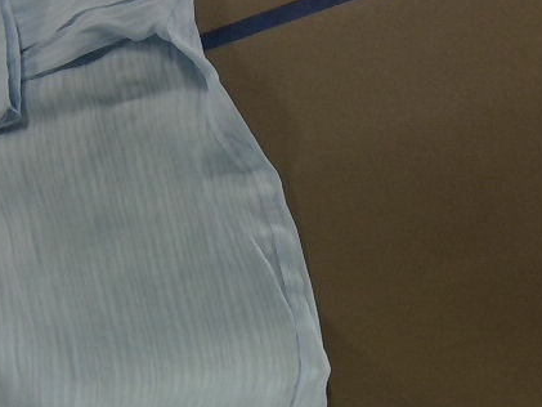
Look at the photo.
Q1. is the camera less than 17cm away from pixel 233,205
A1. No.

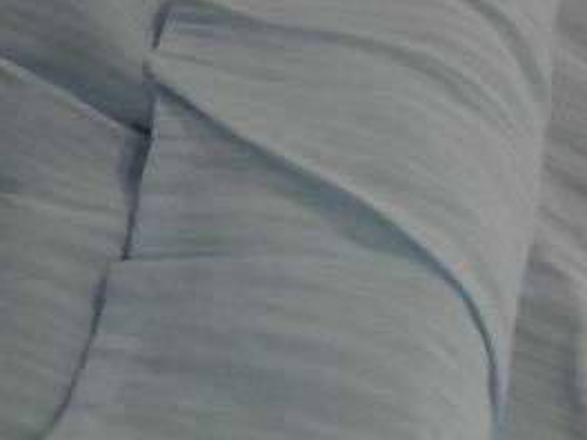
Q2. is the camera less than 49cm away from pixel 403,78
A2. Yes.

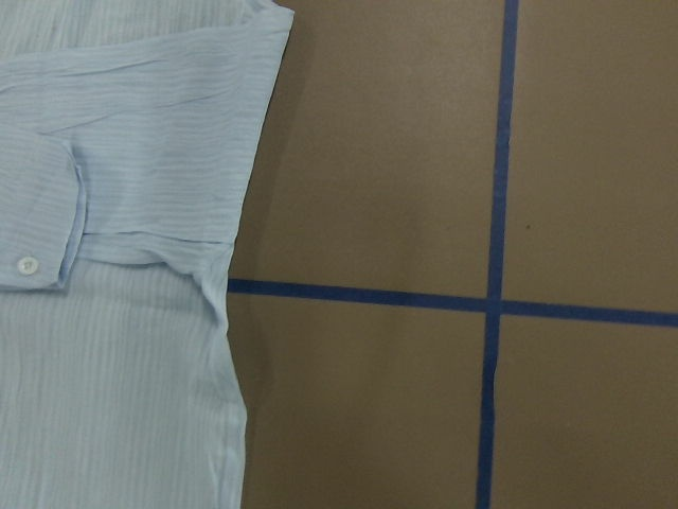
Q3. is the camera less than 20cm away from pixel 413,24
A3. No.

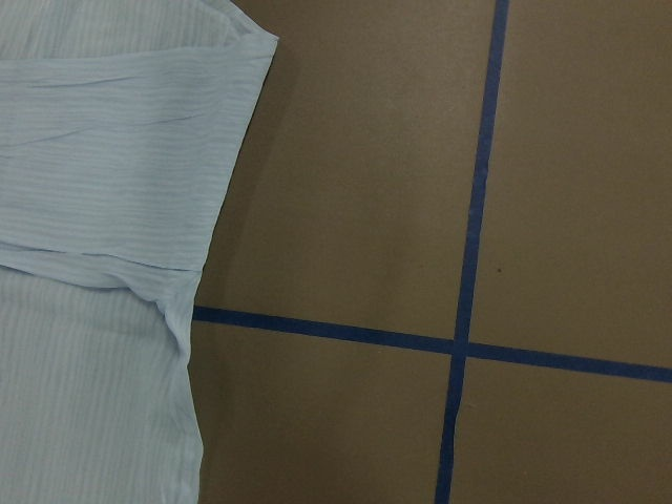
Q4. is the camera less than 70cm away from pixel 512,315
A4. Yes.

